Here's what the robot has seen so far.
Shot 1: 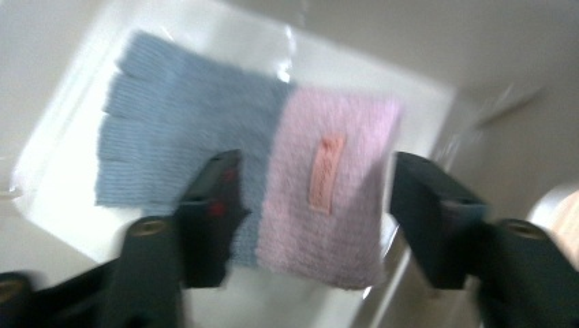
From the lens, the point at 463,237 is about 6.9 centimeters away.
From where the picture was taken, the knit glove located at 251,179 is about 12.3 centimeters away.
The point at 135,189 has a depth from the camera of 15.0 centimeters.
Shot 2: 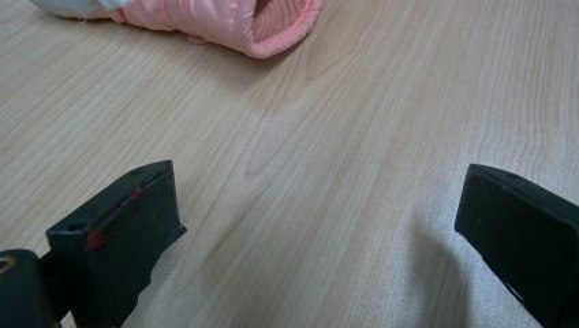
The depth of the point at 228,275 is 10.4 centimeters.
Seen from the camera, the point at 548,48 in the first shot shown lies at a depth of 10.7 centimeters.
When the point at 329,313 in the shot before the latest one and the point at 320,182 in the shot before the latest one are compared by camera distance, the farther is the point at 329,313 in the shot before the latest one.
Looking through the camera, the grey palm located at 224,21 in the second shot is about 13.3 centimeters away.
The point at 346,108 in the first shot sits 11.4 centimeters from the camera.
